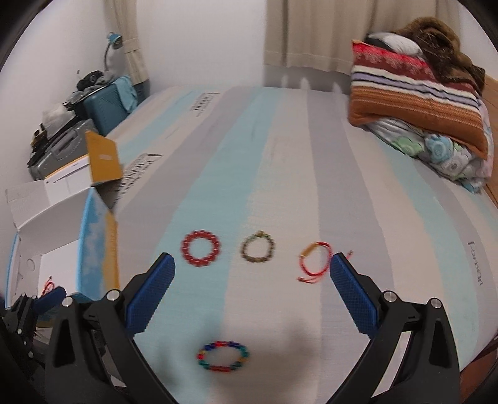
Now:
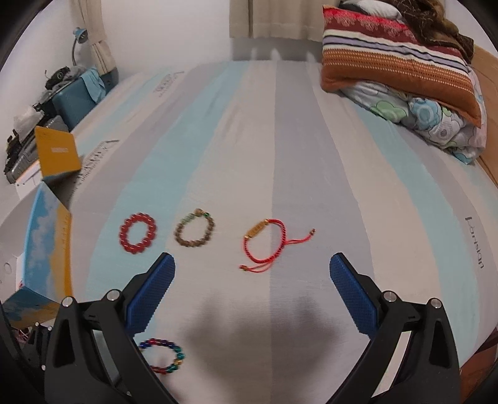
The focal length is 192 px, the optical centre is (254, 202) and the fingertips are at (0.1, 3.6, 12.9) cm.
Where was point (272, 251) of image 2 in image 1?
[322, 267]
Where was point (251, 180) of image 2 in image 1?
[300, 207]
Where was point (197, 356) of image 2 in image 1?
[261, 353]
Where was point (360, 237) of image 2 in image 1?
[385, 258]
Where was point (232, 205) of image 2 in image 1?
[288, 229]
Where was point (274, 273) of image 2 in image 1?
[323, 284]
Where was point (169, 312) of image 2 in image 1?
[237, 317]
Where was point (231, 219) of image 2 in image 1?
[288, 240]
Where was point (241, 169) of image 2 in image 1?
[291, 197]
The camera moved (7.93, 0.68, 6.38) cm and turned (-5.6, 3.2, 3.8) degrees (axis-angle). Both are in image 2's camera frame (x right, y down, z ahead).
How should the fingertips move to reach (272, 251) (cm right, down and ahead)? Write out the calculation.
In image 1: (322, 267)
Lens distortion: too large to triangulate
Estimated depth ≈ 24.9 cm
Right of the camera ≈ 2.4 cm
Down from the camera ≈ 6.5 cm
From the fingertips = (right, down, depth) - fingertips = (2.4, 6.5, 24.9) - (0.1, 3.6, 12.9) = (2.3, 2.9, 12.0) cm
If I closed now, would that point be between the fingertips? no
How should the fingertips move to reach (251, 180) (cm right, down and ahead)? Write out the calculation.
In image 1: (300, 207)
Lens distortion: small
With the camera's turn undone = (300, 207) rotated by (5.6, -3.2, -3.8) degrees = (289, 186)
Shift in x = 289 - 251 = 38 px
Pixels from centre = 289 - 254 = 35 px
Depth = (focal length · move right - pixels from centre · move ahead) / shift = (192 · 7.93 - 35 · 6.38) / 38 = (1522.56 - 223.3) / 38 = 1299.26 / 38 = 34.2 cm
Right of the camera ≈ -0.6 cm
Down from the camera ≈ -4.1 cm
From the fingertips = (right, down, depth) - fingertips = (-0.6, -4.1, 34.2) - (0.1, 3.6, 12.9) = (-0.7, -7.7, 21.3) cm
If I closed now, would that point be between the fingertips? no
